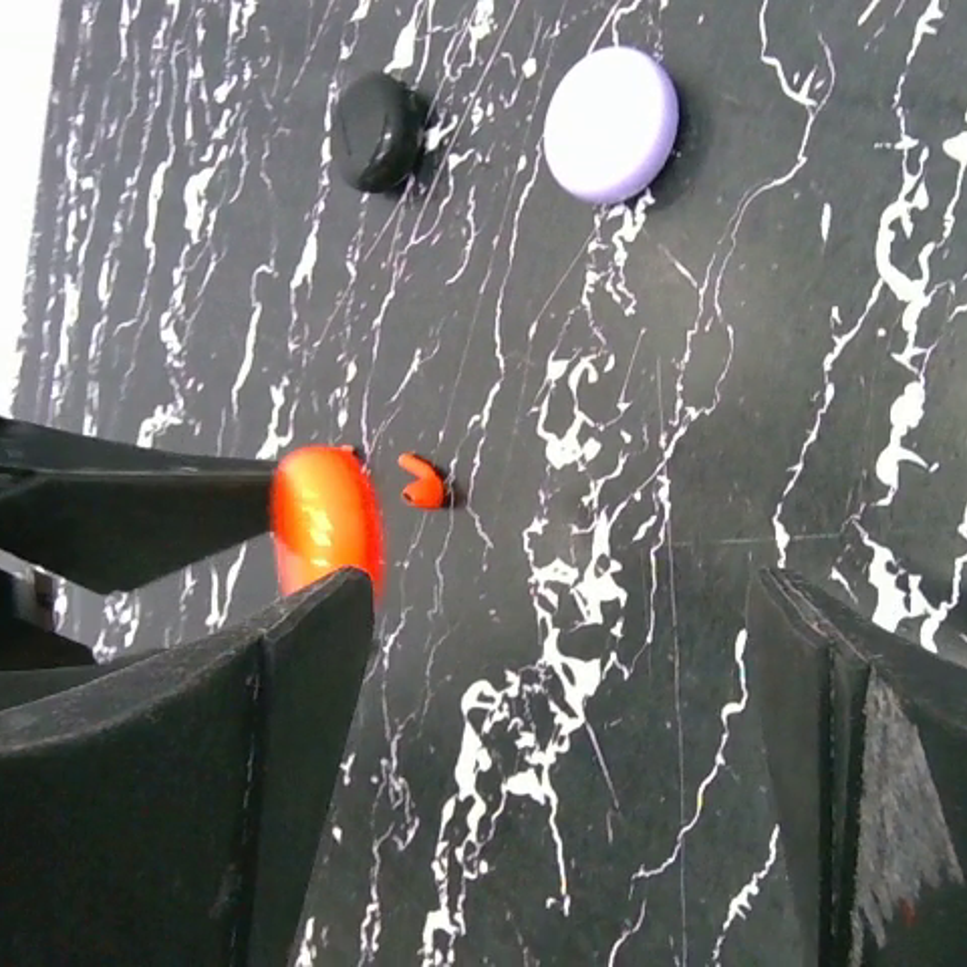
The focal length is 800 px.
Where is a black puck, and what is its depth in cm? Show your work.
Pixel: (379, 119)
Edges: (368, 190), (384, 76)
Span in pixels = sqrt((384 - 368)**2 + (190 - 76)**2) = 115 px
True span ~ 4.6 cm
Depth = focal length * true span / span in pixels = 800 * 4.6 / 115 = 32.0 cm
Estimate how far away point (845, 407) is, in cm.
22.8
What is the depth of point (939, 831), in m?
0.07
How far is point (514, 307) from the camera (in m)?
0.31
